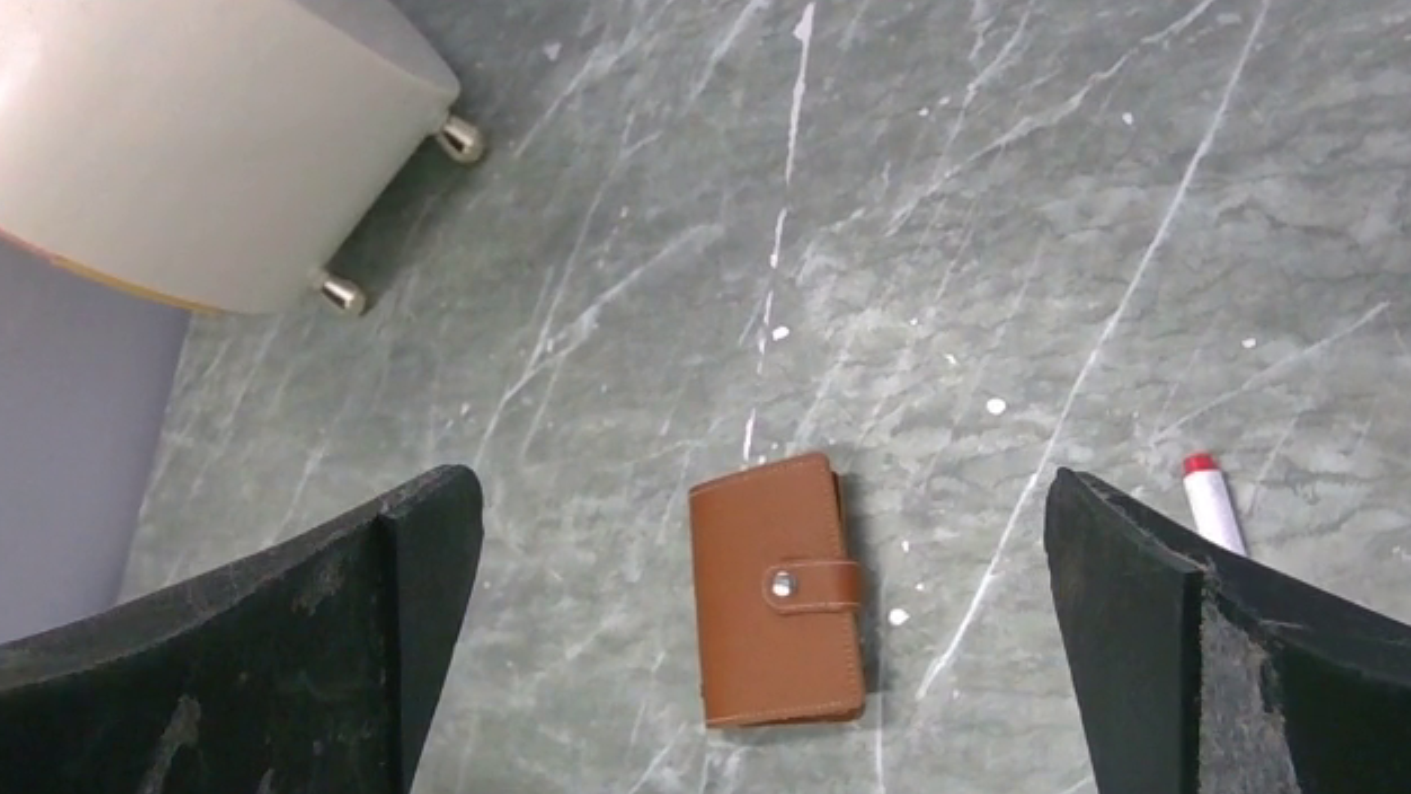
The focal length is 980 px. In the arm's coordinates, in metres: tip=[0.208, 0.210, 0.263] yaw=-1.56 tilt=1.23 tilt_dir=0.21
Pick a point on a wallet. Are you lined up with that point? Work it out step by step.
Wallet: at (776, 574)
Going straight down, the gripper lands at: (1122, 610)
Offset right in the picture ≈ -0.134 m
Offset up in the picture ≈ 0.017 m
Picture right, in the arm's axes = (cos(yaw), sin(yaw)) = (cos(-1.56), sin(-1.56)) = (0.011, -1.000)
Picture up, in the arm's axes = (-sin(yaw), cos(yaw)) = (1.000, 0.011)
Move = offset right · picture right + offset up · picture up = -0.134 · (0.011, -1.000) + 0.017 · (1.000, 0.011) = (0.016, 0.134) m
New position = tip + move = (0.208, 0.210) + (0.016, 0.134) = (0.224, 0.344) m
Distance to move = √(0.016² + 0.134²) = 0.135 m
Lined up (within 0.02 m)? 0.135 ≥ 0.02, so no
